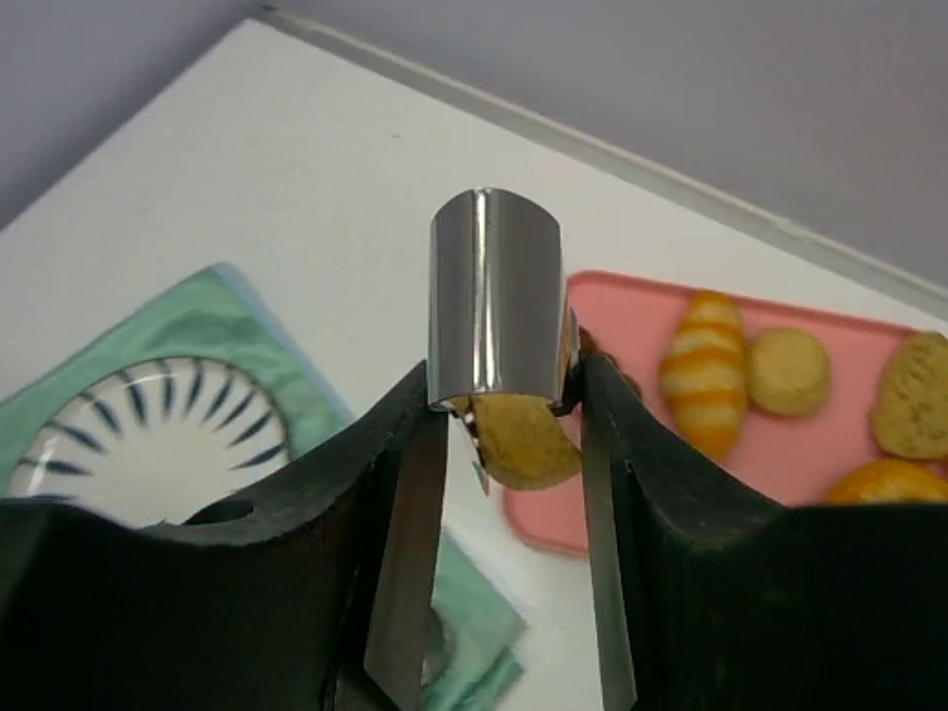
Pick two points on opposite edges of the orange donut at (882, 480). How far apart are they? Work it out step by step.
Actual size ≈ 6.9 cm
Edge pixels: (840, 481), (947, 481)
Size in pixels = 947 - 840 = 107 px
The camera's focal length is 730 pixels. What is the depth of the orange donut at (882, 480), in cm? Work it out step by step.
Depth = focal length × actual size / size in pixels = 730 × 6.9 / 107 = 47.1 cm
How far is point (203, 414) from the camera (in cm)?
53.6
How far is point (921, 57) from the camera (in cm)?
45.3
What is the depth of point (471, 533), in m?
0.492
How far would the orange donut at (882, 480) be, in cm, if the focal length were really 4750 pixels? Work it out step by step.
Depth = focal length × actual size / size in pixels = 4750 × 6.9 / 107 = 306.3 cm
